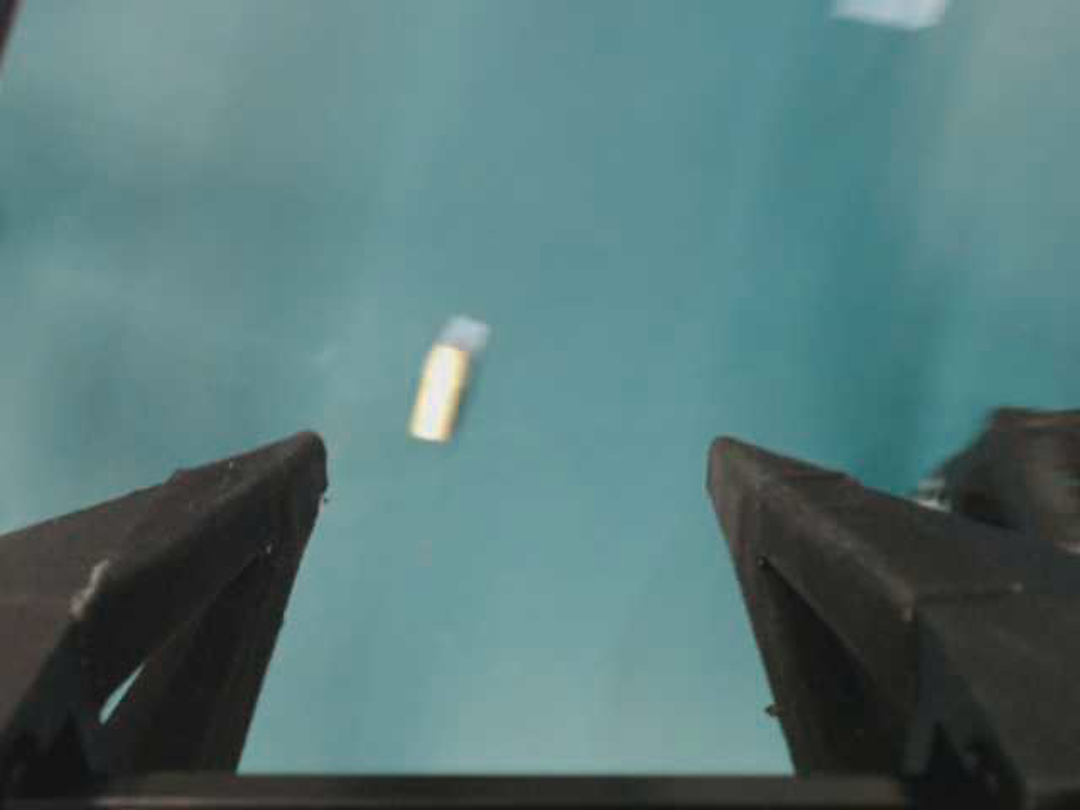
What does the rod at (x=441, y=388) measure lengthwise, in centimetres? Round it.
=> 4cm
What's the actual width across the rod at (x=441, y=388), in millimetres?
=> 12mm
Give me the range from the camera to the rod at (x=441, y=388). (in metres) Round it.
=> 0.30m
